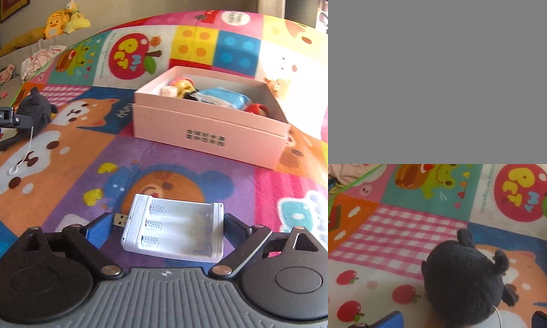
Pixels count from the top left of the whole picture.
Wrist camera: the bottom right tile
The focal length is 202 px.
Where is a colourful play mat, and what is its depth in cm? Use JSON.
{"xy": [411, 236], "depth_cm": 33.4}
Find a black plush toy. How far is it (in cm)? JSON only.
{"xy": [466, 282], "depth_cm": 16.6}
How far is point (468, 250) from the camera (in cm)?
18.4
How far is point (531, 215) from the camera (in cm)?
39.3
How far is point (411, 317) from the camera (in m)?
0.197
